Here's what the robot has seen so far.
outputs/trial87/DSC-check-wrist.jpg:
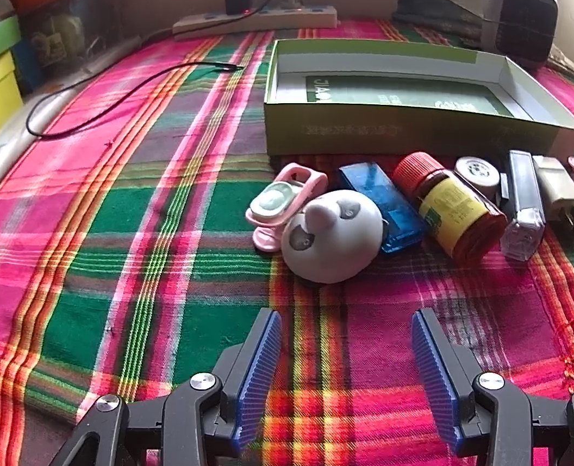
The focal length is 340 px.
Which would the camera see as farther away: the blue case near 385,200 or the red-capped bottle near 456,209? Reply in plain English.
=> The blue case.
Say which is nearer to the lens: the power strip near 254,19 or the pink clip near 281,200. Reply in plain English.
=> The pink clip is in front.
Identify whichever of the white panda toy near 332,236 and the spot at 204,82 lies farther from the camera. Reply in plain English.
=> Looks like the spot at 204,82.
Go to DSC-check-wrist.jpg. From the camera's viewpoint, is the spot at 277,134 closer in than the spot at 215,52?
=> Yes
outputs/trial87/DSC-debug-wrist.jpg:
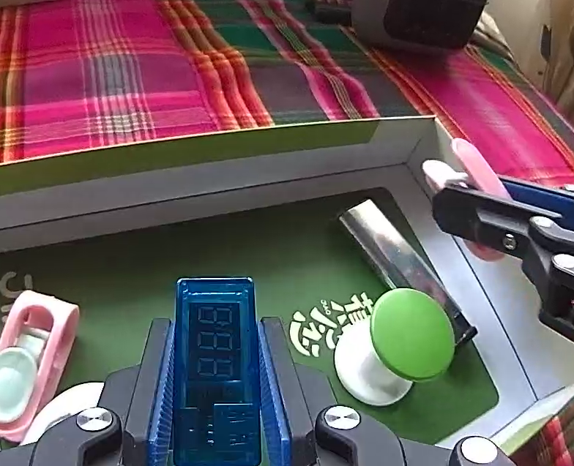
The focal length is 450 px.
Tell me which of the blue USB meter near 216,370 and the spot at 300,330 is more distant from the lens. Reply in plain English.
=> My answer is the spot at 300,330.
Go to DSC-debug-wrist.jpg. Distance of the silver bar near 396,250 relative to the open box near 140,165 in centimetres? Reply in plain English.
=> Best guess: 11.0 cm.
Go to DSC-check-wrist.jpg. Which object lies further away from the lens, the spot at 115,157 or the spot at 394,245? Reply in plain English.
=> I think the spot at 115,157.
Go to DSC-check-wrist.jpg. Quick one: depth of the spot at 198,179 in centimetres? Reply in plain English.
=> That's 19.4 cm.
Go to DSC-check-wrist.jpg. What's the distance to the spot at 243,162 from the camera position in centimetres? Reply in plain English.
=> The depth is 20.1 cm.
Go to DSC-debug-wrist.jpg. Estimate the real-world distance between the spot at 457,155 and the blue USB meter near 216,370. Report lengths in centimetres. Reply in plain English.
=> Estimated: 11.9 cm.
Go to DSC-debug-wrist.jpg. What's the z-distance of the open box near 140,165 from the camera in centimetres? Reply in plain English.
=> Close to 15.9 cm.
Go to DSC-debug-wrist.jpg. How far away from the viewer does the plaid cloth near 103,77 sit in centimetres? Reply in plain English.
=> Somewhere near 22.0 cm.
